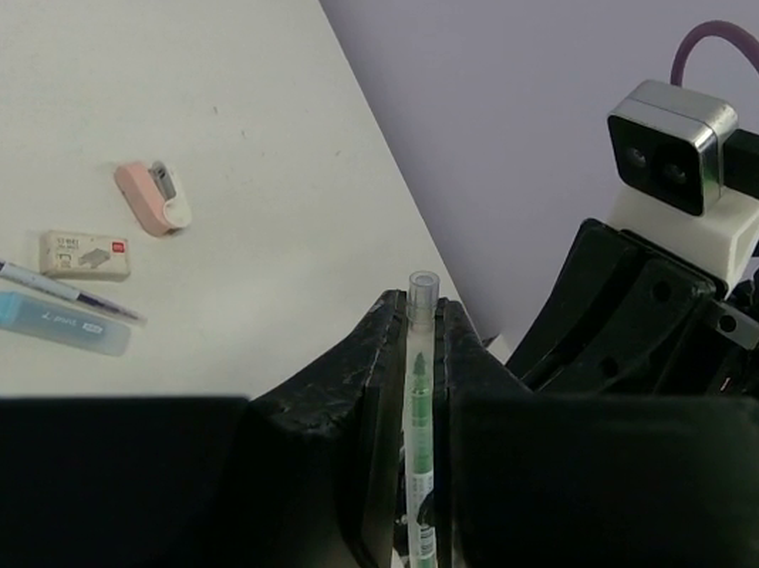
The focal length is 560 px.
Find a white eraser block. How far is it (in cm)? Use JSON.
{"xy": [68, 254], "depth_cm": 38.8}
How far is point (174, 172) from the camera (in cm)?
47.3
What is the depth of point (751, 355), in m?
0.26
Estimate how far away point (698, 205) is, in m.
0.20
